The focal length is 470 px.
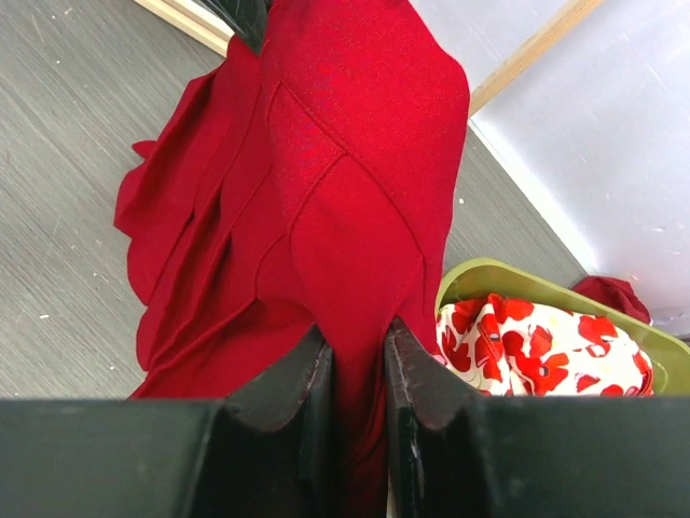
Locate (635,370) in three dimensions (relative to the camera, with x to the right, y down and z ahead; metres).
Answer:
(0.297, 0.114, 0.457)

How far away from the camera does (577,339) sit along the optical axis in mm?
465

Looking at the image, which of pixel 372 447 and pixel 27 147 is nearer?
pixel 372 447

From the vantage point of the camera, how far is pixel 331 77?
0.130 m

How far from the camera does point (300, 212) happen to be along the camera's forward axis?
0.402ft

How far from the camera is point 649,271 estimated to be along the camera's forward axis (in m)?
0.679

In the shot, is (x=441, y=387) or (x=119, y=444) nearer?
(x=119, y=444)

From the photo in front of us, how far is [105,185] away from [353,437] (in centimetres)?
48.3

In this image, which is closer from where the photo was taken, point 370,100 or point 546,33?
point 370,100

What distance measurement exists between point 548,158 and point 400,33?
614mm

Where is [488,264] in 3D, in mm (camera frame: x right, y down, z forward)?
(140, 6, 447)

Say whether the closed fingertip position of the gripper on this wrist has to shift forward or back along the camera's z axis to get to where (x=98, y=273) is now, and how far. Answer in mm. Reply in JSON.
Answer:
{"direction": "forward", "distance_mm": 333}

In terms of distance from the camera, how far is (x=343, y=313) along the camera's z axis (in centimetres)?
12.0

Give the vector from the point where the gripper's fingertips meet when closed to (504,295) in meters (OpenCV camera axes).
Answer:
(0.169, 0.019, 0.351)

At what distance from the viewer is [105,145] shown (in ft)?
1.693

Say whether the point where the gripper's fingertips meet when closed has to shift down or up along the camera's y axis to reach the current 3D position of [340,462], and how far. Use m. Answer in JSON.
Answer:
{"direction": "down", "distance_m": 0.030}

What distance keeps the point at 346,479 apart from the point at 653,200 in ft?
2.159

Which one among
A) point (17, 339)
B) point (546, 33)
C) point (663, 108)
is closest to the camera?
point (546, 33)

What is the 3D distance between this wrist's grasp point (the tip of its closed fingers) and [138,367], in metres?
0.395

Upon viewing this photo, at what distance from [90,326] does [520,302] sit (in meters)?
0.436

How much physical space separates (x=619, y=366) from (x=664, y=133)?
297 millimetres

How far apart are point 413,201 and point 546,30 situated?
0.354 m

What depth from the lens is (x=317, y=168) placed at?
0.407ft

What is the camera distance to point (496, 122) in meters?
0.701

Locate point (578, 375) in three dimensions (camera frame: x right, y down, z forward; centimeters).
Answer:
(24.0, 11.9, 46.5)

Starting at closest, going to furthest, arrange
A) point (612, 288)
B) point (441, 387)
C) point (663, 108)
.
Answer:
1. point (441, 387)
2. point (663, 108)
3. point (612, 288)

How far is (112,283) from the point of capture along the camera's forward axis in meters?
0.484
